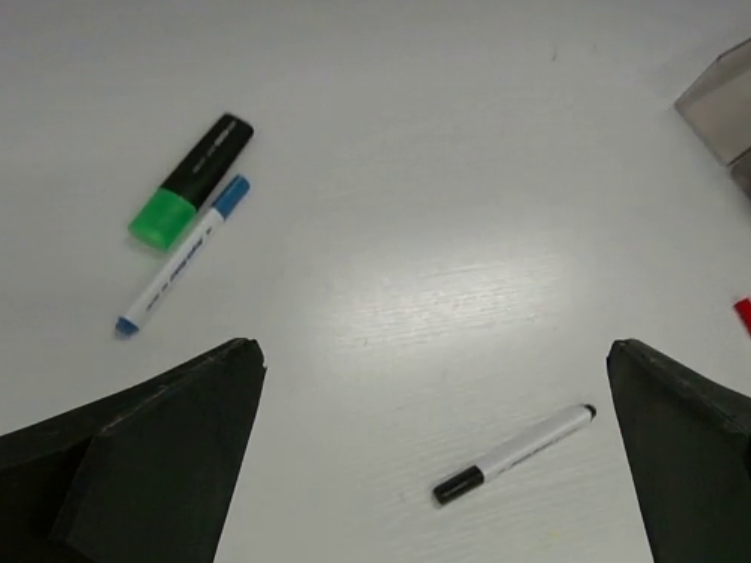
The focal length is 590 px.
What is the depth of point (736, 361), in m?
0.453
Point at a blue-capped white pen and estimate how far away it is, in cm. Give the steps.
Position in the image: (132, 319)
Edge pixels: (120, 335), (245, 179)
Span in pixels = sqrt((245 - 120)**2 + (335 - 179)**2) = 200 px
Physical span ~ 12.2 cm
Distance from the camera = focal length * physical span / span in pixels = 590 * 12.2 / 200 = 36.0 cm
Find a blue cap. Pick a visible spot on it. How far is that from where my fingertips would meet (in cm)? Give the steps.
Where the fingertips would meet: at (433, 350), depth ~ 14.9 cm
Blue cap: at (236, 188), depth ~ 37.9 cm
Forward = object depth - fingertip depth = 37.9 - 14.9 = 23.0 cm
Right of the fingertips ~ -13.7 cm
Down from the fingertips ~ -8.0 cm
Distance = sqrt(forward**2 + right**2 + down**2) = sqrt(23.0**2 + (-13.7)**2 + (-8.0)**2) = 27.9 cm
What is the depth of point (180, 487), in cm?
10.8
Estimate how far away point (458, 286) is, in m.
0.410
